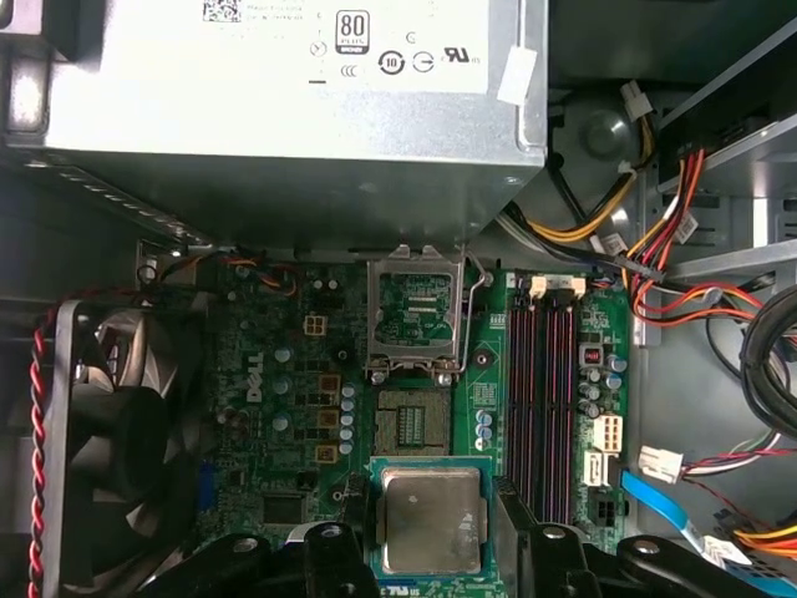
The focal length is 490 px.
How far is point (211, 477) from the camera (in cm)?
25.6
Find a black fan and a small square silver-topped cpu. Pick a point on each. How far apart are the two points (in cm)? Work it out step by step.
Black fan: at (128, 467), depth: about 15.3 cm
Small square silver-topped cpu: at (432, 510), depth: about 14.7 cm
Offset across the image: about 9.6 cm
Depth offset = 15.3 - 14.7 = 0.6 cm
Straight-line distance = sqrt(offset across the image^2 + depth offset^2) = sqrt(9.6^2 + 0.6^2) = 9.6 cm
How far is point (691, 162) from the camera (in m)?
0.230
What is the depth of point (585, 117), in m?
0.283
